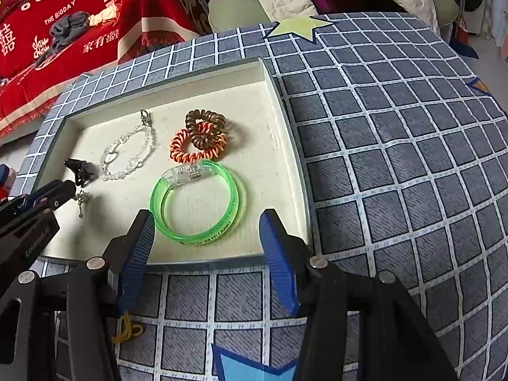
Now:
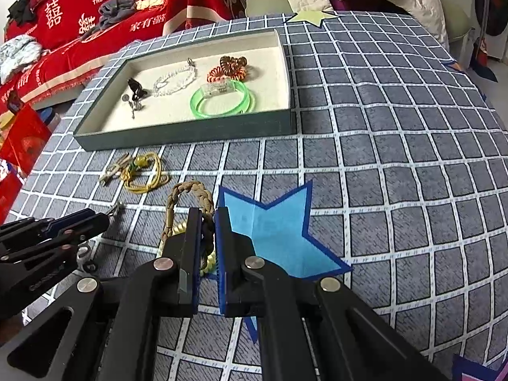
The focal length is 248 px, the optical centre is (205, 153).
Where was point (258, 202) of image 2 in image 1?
[267, 367]
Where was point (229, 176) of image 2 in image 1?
[224, 332]
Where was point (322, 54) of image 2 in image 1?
[329, 91]
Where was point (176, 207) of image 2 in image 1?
[162, 369]
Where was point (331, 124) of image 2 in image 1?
[361, 229]
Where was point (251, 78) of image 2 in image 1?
[235, 147]
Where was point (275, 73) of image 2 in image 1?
[269, 138]
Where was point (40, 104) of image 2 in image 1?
[4, 139]
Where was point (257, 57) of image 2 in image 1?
[239, 104]
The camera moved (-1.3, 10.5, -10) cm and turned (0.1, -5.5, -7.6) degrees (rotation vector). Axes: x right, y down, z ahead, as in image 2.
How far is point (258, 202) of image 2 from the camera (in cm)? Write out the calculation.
Same point in image 1: (267, 367)
Lens distortion: too large to triangulate
Estimated depth ≈ 21.2 cm
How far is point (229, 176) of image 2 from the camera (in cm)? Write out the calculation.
Same point in image 1: (224, 332)
Lens distortion: too large to triangulate
Estimated depth ≈ 24.0 cm
